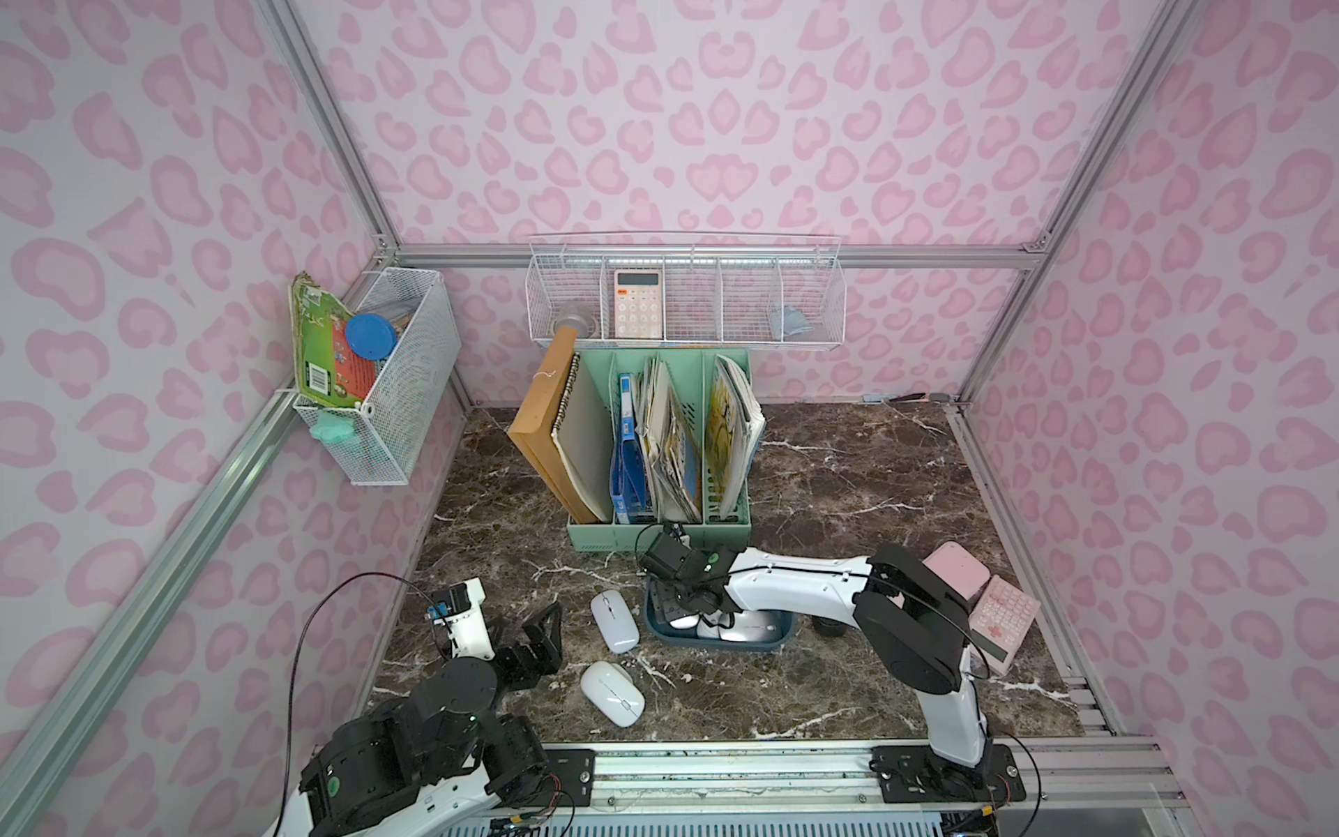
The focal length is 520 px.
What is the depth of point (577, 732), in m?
0.791
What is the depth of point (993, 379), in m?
1.177
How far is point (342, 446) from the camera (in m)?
0.747
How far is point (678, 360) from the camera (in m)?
0.949
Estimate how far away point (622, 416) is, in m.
0.896
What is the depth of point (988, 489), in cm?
109.6
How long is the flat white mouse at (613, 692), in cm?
12.5
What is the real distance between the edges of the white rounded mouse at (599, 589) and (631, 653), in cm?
12.1
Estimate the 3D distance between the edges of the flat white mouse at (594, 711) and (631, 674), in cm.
7.6
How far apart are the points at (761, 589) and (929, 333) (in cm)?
80.1
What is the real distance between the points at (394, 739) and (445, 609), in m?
0.125
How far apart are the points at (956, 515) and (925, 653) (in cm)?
62.6
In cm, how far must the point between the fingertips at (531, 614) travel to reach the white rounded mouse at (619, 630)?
22.6
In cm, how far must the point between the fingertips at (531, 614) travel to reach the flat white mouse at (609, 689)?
20.3
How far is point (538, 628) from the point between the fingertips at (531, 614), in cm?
10.4
